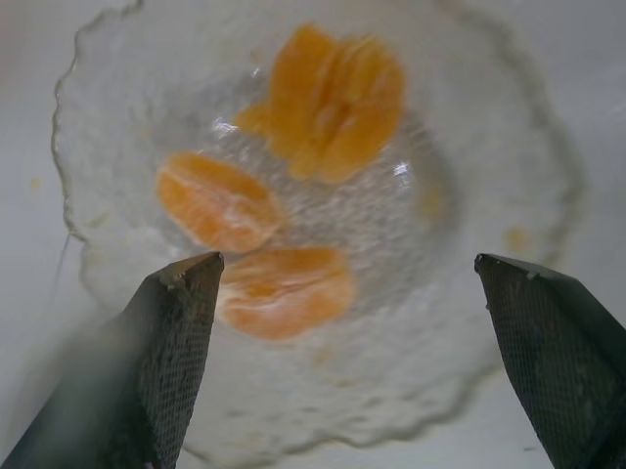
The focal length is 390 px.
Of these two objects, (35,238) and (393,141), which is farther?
(35,238)

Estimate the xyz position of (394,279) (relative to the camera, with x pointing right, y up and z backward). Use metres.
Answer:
(0.038, -0.020, -0.178)

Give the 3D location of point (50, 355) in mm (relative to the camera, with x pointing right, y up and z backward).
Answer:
(-159, -73, -232)

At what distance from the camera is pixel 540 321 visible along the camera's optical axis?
73 mm

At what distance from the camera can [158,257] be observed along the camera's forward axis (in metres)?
0.209

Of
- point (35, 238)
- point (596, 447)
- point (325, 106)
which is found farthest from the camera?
point (35, 238)

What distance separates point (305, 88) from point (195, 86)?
0.070 m

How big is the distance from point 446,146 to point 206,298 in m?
0.133

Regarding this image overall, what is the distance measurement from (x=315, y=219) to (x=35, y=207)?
0.559 feet

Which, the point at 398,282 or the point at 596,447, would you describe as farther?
the point at 398,282

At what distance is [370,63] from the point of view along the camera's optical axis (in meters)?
0.166

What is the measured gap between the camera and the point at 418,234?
176 millimetres

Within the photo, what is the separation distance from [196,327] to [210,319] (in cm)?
1.5

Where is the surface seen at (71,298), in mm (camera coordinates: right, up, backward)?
(-141, -37, -224)

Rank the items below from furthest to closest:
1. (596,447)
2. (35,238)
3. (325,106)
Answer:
1. (35,238)
2. (325,106)
3. (596,447)

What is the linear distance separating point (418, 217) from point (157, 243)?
13.7 centimetres

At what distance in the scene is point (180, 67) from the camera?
8.11 inches

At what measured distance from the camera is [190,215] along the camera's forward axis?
0.187 m

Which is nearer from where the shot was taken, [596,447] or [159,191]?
[596,447]

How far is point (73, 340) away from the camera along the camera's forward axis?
0.743ft

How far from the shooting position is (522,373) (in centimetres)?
8.0

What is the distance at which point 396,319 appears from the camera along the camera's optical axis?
0.182m

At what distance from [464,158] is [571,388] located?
0.129 metres
